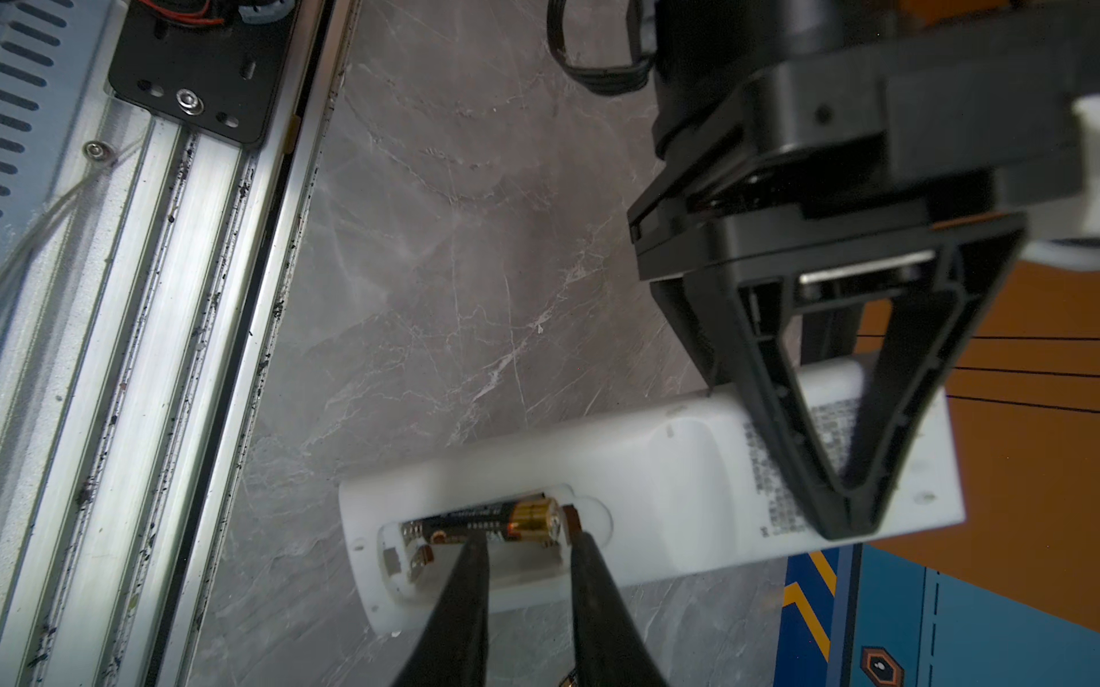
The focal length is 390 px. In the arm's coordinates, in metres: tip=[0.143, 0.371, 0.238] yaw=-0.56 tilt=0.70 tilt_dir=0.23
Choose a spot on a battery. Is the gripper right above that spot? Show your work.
Battery: at (529, 518)
Spot straight below the gripper: (502, 524)
Offset right in the picture ≈ 0.006 m
Offset up in the picture ≈ 0.001 m
Picture right, in the arm's axes = (cos(yaw), sin(yaw)) = (cos(-0.56), sin(-0.56)) = (0.847, -0.531)
Picture up, in the arm's axes = (-sin(yaw), cos(yaw)) = (0.531, 0.847)
Move = offset right × picture right + offset up × picture up = 0.006 × (0.847, -0.531) + 0.001 × (0.531, 0.847) = (0.006, -0.002) m
Target = tip + move = (0.143, 0.371) + (0.006, -0.002) = (0.149, 0.369) m
Distance to move = √(0.006² + (-0.002)²) = 0.006 m
Lined up (within 0.02 m)? 0.006 < 0.02, so yes
